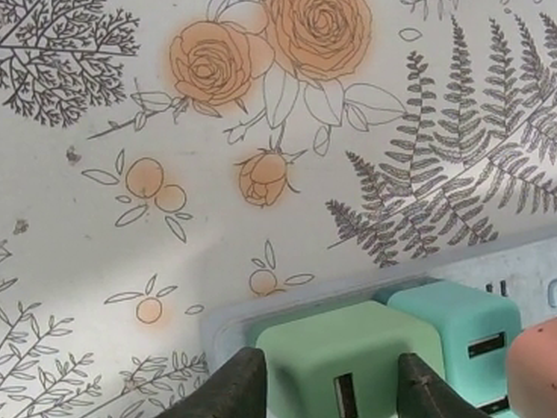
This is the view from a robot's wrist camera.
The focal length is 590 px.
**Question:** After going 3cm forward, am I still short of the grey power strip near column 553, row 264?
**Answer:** Yes.

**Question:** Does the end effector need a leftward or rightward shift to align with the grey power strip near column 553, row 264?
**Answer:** right

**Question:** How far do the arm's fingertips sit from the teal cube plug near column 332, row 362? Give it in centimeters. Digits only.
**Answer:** 0.8

